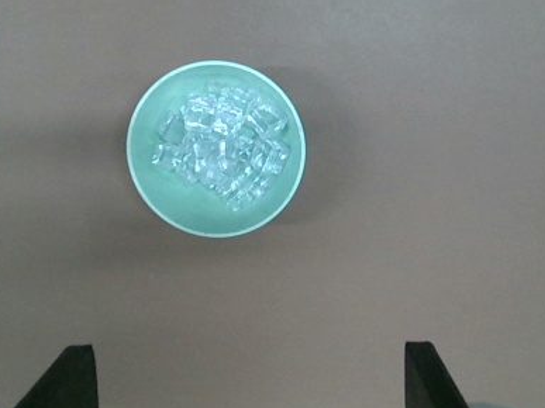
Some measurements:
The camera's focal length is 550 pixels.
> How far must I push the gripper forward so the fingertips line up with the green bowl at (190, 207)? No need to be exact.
27 centimetres
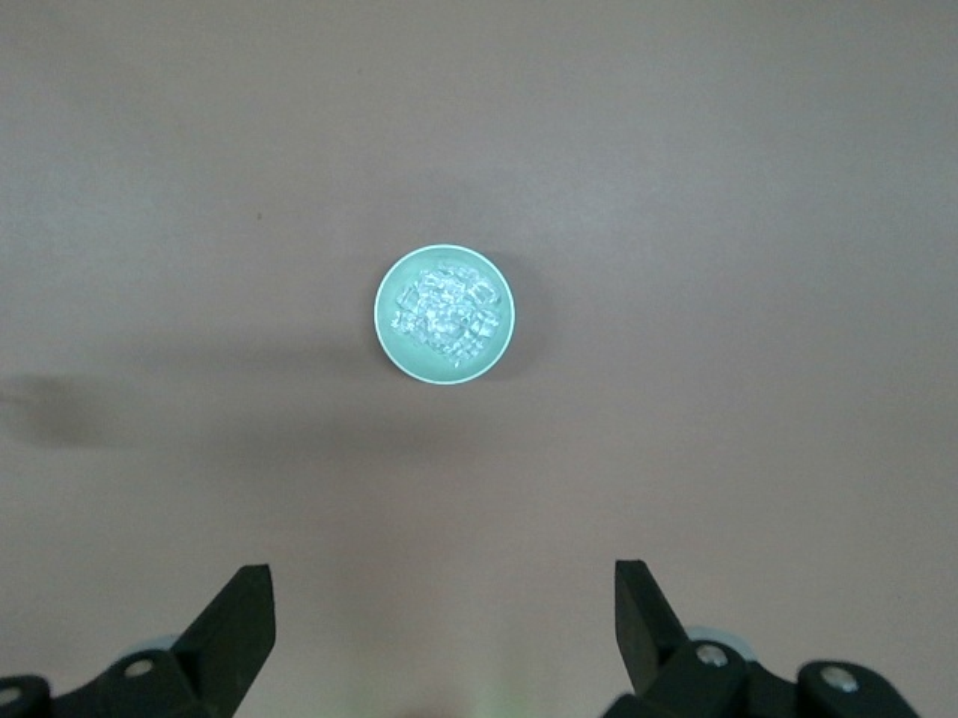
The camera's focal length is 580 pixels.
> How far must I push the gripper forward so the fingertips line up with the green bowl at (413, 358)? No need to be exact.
43 centimetres
